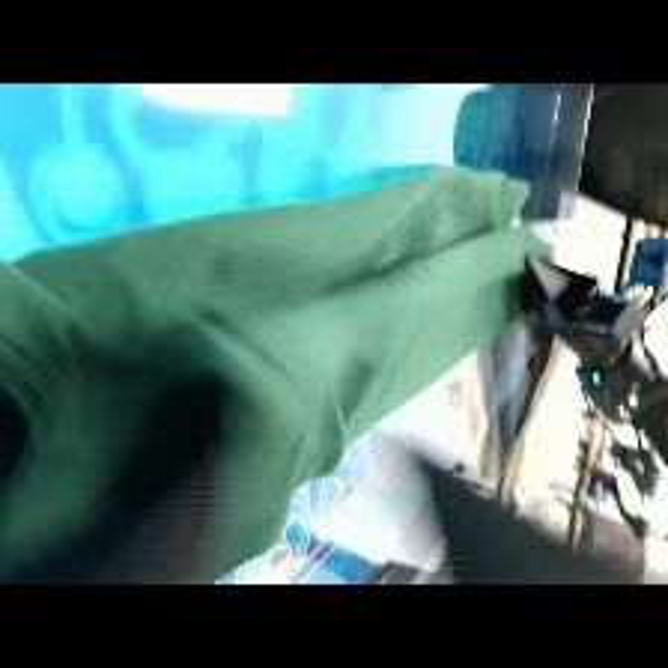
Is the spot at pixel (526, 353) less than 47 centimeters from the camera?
No

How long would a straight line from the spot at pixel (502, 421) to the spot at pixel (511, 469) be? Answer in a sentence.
I get 13.2 centimeters.

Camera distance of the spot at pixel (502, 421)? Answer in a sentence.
Its depth is about 94.7 centimeters.

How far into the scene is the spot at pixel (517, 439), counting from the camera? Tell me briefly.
Approximately 102.5 centimeters.

